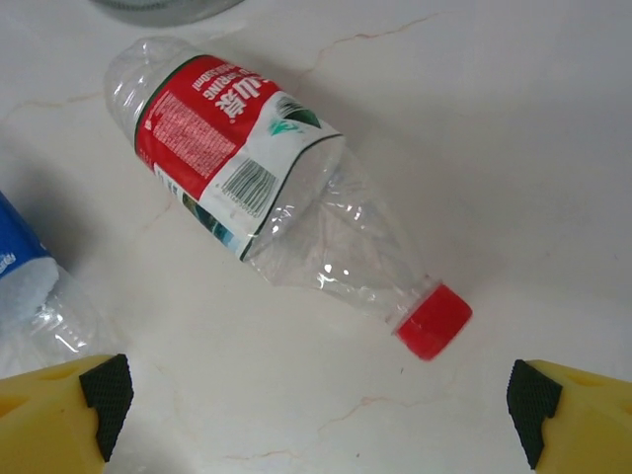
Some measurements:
[request] image from the wrist: is it up or down to get on the red-label bottle at 227,148
[A] down
[B] up
[reply] B
[request] Tell me the sideways distance I'd have to cover to line up with the red-label bottle at 227,148.
[A] left 4.6 centimeters
[B] right 4.6 centimeters
[reply] A
[request] fingertips to the blue-label bottle at 24,287 under 50 centimeters?
[A] No
[B] Yes
[reply] B
[request] How far does the camera sit from the red-label bottle at 227,148?
[A] 19.5 centimeters
[B] 9.6 centimeters
[reply] A
